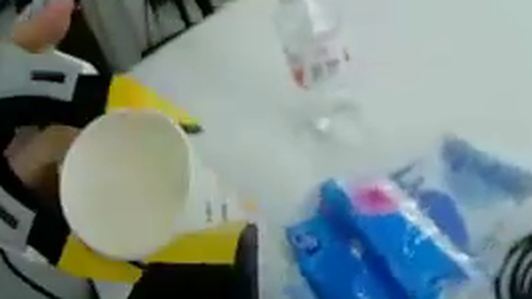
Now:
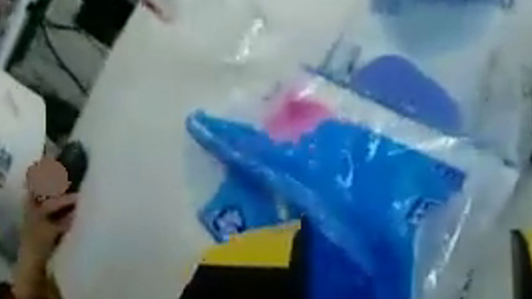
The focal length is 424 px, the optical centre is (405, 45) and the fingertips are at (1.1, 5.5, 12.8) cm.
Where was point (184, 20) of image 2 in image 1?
[313, 92]
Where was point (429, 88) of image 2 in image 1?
[458, 222]
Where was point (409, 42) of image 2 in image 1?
[457, 192]
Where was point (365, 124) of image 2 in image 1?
[420, 226]
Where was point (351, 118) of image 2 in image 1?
[411, 218]
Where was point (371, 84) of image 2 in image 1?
[428, 205]
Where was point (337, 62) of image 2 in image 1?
[407, 179]
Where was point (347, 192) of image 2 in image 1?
[410, 262]
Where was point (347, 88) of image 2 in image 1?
[413, 200]
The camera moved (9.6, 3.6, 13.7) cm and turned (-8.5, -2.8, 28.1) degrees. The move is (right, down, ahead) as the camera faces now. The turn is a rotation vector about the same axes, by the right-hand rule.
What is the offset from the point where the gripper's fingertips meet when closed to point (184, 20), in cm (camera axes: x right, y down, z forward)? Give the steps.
Match in image 1: (313, 92)
Lens distortion: too large to triangulate
Estimated depth ≈ 24.7 cm
Right of the camera ≈ -14.3 cm
Down from the camera ≈ -1.6 cm
From the fingertips = (right, down, depth) − fingertips = (-14.3, -1.6, 24.7) − (1.1, 5.5, 12.8) = (-15.4, -7.1, 11.9) cm
If I closed now, would that point be between the fingertips? no
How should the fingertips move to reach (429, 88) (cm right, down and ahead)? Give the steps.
Match in image 1: (458, 222)
Lens distortion: too large to triangulate
Estimated depth ≈ 18.2 cm
Right of the camera = (x − centre x) × depth ÷ focal length = (429 − 405) × 18.2 ÷ 424 = 1.0 cm
Down from the camera = (y − centre y) × depth ÷ focal length = (88 − 45) × 18.2 ÷ 424 = 1.8 cm
From the fingertips = (right, down, depth) − fingertips = (1.0, 1.8, 18.2) − (1.1, 5.5, 12.8) = (-0.1, -3.7, 5.4) cm
If I closed now, would that point be between the fingertips? no
